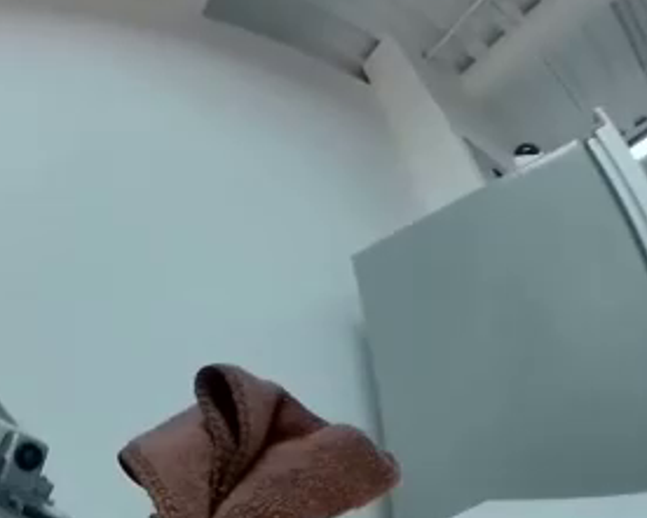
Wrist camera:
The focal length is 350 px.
which nearer the cloth near (240, 479) vs the surface at (55, 334) ... The cloth near (240, 479)
the surface at (315, 198) depth estimate ... 109.6 cm
the surface at (301, 165) camera distance ... 115.1 cm
farther from viewpoint the surface at (373, 352) vs the surface at (319, 324) ... The surface at (319, 324)
the surface at (373, 326) depth (from camera) ... 74.0 cm
camera-to-surface at (521, 434) distance ... 50.4 cm
